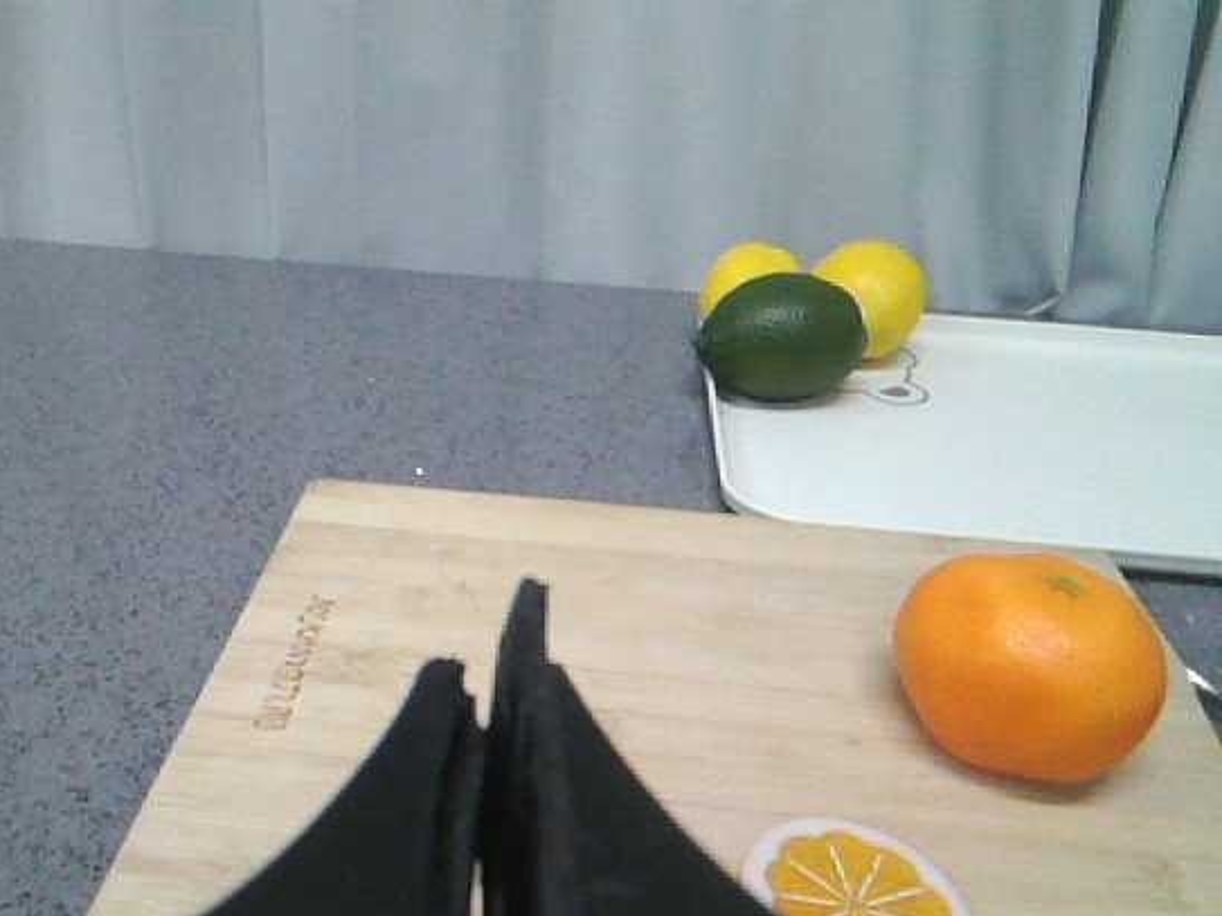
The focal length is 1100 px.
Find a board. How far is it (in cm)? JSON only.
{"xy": [460, 633], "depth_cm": 38.5}
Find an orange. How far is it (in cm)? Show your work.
Pixel: (1031, 662)
Endpoints: (1030, 552), (1030, 779)
Size in the image = 779 − 552 = 227 px
Actual size ≈ 6.8 cm
Distance = focal length × actual size ÷ size in the image = 1100 × 6.8 ÷ 227 = 33.0 cm
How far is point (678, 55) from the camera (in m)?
0.68
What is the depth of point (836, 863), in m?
0.30
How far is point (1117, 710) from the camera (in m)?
0.31
